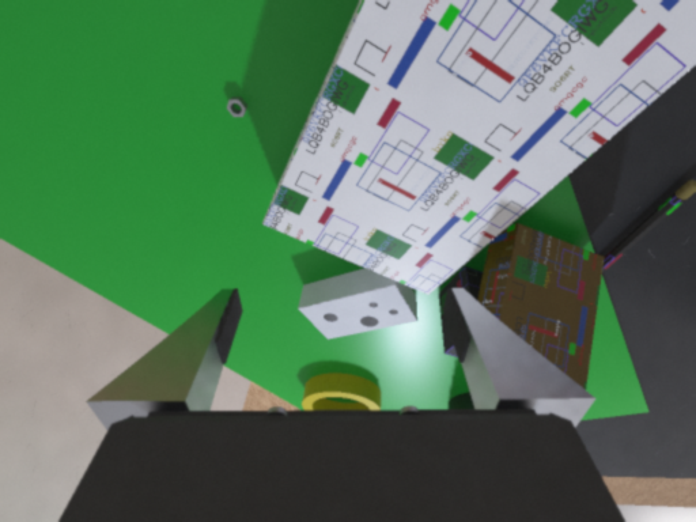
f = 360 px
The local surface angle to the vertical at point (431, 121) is 90 degrees.
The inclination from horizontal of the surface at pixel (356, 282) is 90 degrees.
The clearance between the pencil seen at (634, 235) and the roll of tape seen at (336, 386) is 25.4 centimetres.
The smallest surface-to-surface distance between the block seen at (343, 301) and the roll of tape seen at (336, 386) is 12.0 centimetres.
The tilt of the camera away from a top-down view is 46 degrees.
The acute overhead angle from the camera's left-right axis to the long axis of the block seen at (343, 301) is 27 degrees.
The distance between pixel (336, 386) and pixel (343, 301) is 18.1 centimetres.
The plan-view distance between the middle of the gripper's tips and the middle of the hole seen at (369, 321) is 14.5 centimetres.
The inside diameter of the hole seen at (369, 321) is 1.6 centimetres.
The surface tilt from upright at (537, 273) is 33 degrees.
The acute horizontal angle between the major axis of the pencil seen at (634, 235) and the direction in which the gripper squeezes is 78 degrees.
